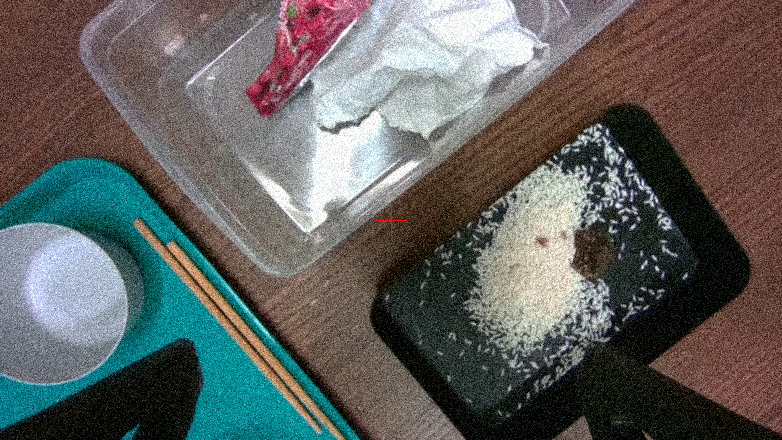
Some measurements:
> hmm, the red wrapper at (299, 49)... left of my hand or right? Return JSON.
{"answer": "left"}
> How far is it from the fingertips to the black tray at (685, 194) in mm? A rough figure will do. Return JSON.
{"answer_mm": 344}
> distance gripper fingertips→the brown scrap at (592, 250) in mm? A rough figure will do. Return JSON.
{"answer_mm": 306}
